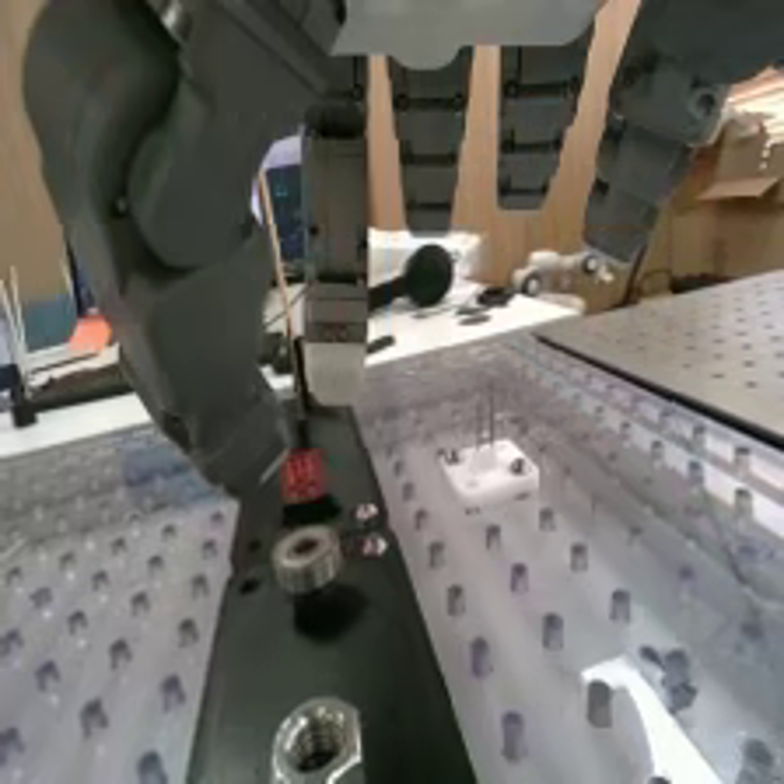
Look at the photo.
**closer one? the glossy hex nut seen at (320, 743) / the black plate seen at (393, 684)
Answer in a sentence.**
It looks like the glossy hex nut is nearer.

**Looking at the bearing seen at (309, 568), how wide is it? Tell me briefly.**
22 millimetres, roughly.

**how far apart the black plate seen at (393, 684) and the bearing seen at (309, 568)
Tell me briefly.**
About 40 millimetres.

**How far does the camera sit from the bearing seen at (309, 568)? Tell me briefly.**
Somewhere near 157 millimetres.

